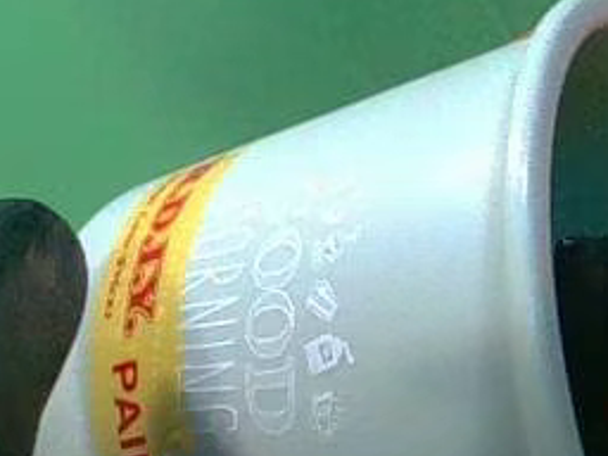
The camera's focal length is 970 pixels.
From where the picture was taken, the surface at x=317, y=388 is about 0.092 meters away.
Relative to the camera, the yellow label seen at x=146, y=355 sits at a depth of 0.106 meters.
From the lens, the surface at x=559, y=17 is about 0.094 meters away.
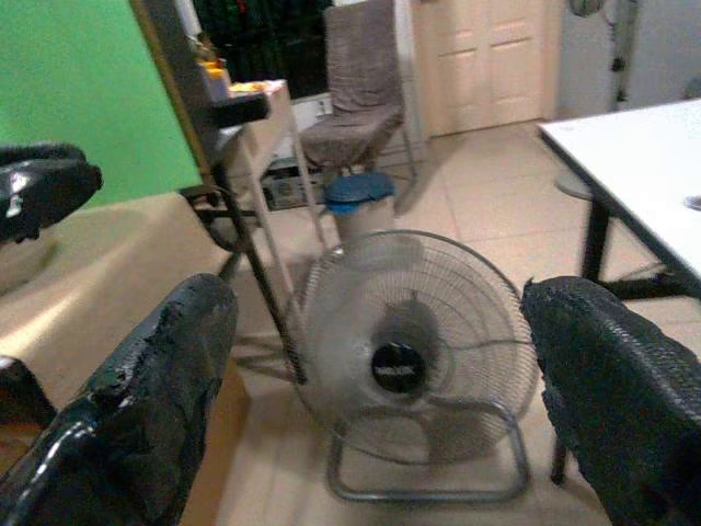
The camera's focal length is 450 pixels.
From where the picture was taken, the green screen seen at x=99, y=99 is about 0.557 meters away.
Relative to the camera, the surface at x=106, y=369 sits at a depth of 0.064 meters.
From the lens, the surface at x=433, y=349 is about 0.732 meters away.
